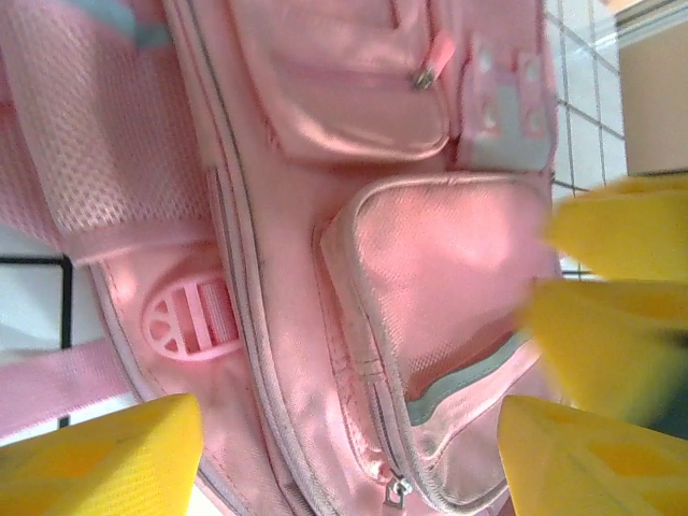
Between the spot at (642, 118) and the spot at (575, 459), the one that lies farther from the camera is the spot at (642, 118).
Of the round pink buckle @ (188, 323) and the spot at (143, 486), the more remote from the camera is the round pink buckle @ (188, 323).
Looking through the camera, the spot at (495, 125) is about 257 mm away.
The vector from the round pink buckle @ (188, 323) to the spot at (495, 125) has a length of 207 mm.
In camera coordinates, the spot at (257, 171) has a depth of 160 mm.
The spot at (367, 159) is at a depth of 186 mm.
